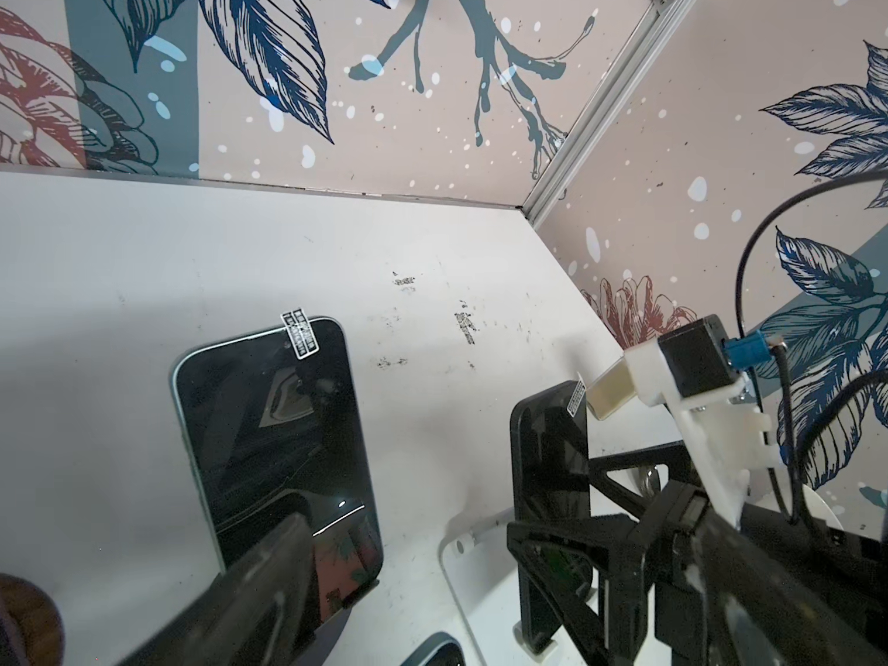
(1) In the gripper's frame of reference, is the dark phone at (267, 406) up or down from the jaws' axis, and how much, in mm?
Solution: 28 millimetres down
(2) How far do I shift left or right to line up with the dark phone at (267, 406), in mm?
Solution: 104 millimetres to the left
